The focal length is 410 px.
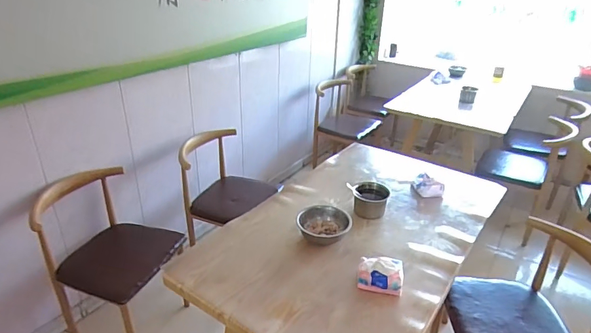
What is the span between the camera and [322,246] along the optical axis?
4.311 ft

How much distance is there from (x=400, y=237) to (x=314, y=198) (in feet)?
1.24

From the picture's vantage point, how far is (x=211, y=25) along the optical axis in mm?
2271

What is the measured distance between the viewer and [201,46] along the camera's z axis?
2253mm

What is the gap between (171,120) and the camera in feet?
7.12

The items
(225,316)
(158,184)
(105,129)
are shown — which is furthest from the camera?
(158,184)

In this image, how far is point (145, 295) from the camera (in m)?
1.80

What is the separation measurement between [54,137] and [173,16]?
818mm

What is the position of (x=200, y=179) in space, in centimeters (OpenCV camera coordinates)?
(-54.8, 7.3, 232.8)

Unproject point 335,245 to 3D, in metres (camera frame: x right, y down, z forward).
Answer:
(0.131, 0.256, 1.317)

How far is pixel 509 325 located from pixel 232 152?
1838 millimetres

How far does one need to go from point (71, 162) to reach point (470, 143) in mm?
2279

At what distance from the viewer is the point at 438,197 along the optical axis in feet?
5.21

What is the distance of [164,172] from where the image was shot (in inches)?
86.73

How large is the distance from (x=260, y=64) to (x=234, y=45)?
0.32m

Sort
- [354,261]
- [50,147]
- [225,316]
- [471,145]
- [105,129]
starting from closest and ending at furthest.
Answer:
[225,316], [354,261], [50,147], [105,129], [471,145]

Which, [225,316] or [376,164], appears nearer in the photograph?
[225,316]

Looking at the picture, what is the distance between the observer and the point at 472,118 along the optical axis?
258.1cm

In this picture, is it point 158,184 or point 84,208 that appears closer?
point 84,208

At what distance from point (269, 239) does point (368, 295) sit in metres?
0.38

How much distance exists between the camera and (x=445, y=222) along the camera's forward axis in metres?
1.45

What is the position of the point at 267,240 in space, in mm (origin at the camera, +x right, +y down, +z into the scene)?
(-91, 242, 1321)

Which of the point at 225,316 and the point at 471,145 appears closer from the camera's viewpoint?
the point at 225,316
